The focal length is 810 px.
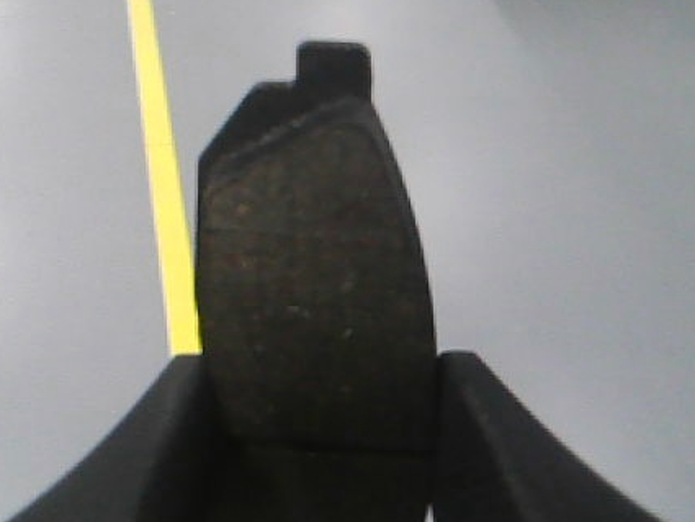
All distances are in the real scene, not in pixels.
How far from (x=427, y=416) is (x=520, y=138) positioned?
5.976 ft

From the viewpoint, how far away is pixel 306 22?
6.714 ft

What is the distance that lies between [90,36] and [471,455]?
1932mm

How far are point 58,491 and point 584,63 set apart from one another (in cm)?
224.6

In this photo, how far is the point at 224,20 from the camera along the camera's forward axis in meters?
1.986

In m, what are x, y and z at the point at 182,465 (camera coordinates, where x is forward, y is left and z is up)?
(0.092, 0.018, -0.023)

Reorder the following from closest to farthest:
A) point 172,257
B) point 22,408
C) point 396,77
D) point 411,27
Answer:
point 22,408 → point 172,257 → point 396,77 → point 411,27

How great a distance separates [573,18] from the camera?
2.312 metres

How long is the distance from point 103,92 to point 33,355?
27.04 inches

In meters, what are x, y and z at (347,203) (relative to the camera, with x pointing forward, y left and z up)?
(0.118, 0.000, 0.008)

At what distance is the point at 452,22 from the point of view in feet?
7.165

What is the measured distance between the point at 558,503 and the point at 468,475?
18 mm

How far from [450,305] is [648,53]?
46.90 inches

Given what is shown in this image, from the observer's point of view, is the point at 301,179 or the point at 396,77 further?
the point at 396,77

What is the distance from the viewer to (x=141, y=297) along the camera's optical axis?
136.2 cm

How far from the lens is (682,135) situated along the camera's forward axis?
2001mm

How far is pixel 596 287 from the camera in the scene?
1.594 meters

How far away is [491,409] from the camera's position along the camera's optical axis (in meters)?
0.103

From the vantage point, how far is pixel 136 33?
6.189 feet

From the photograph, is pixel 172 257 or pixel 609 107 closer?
pixel 172 257

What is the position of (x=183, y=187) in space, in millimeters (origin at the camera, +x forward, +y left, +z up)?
(1519, 312, 140)

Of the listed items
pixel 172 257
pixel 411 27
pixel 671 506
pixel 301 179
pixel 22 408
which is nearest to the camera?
pixel 301 179
